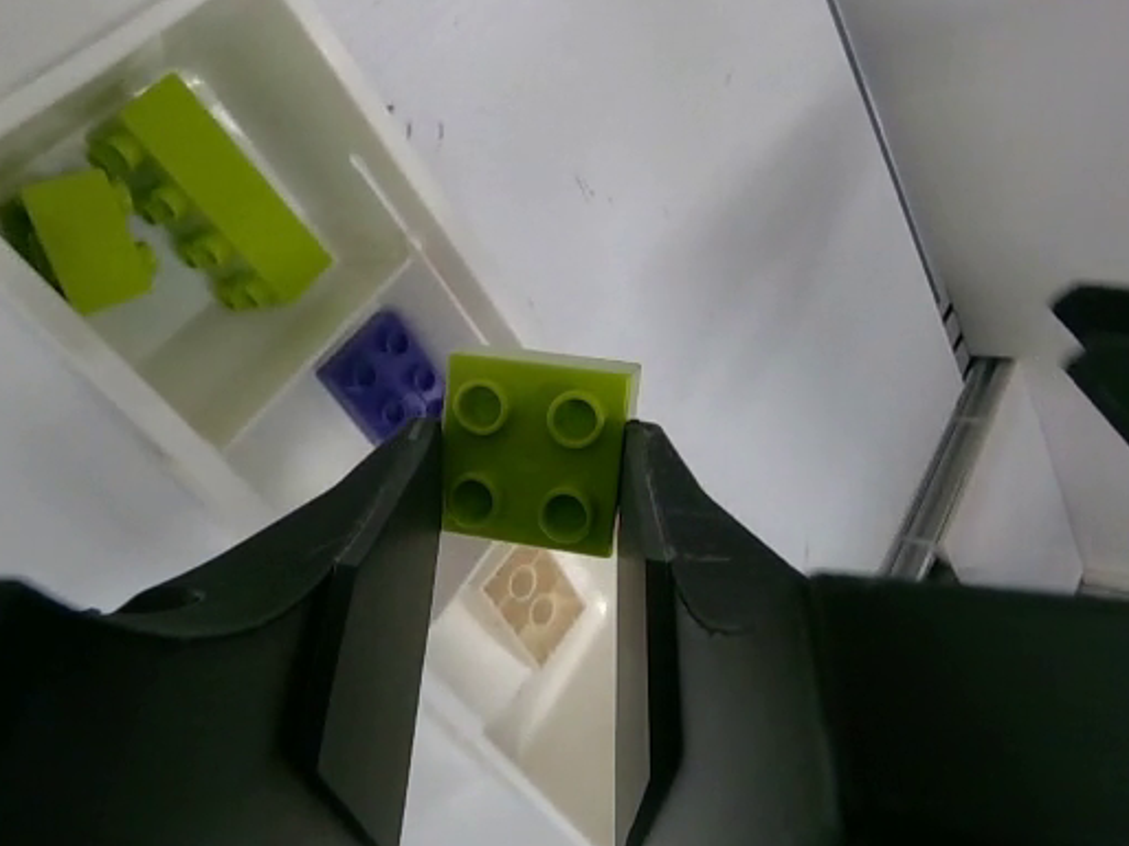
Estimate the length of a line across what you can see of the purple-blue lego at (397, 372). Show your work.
Actual size ≈ 3.4 cm
Endpoints: (347, 414), (425, 350)
Apparent size = sqrt((425 - 347)^2 + (414 - 350)^2) = 101 px
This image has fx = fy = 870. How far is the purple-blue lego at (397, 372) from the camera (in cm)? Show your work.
Depth = focal length * actual size / apparent size = 870 * 3.4 / 101 = 29.3 cm
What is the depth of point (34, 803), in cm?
3.6
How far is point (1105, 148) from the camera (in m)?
0.526
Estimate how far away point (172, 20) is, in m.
0.190
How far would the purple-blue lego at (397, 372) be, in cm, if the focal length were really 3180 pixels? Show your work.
Depth = focal length * actual size / apparent size = 3180 * 3.4 / 101 = 107.0 cm
